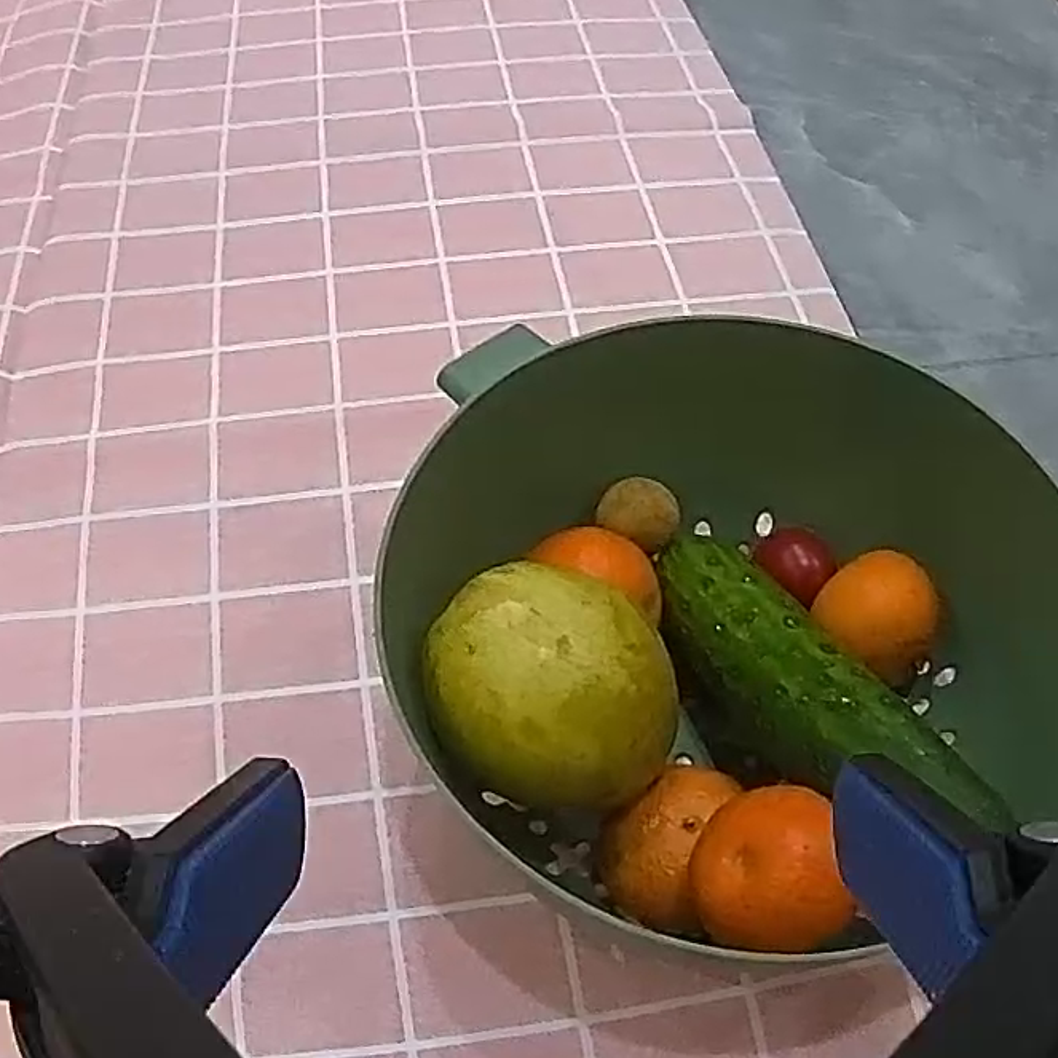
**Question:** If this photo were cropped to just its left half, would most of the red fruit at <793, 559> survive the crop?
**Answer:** no

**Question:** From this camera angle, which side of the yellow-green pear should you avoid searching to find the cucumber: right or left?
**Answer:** left

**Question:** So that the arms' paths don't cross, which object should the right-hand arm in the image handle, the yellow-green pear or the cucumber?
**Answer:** the cucumber

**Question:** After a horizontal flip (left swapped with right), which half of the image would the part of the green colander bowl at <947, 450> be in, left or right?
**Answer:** left

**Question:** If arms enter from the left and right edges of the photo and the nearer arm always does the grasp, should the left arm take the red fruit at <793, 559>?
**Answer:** no

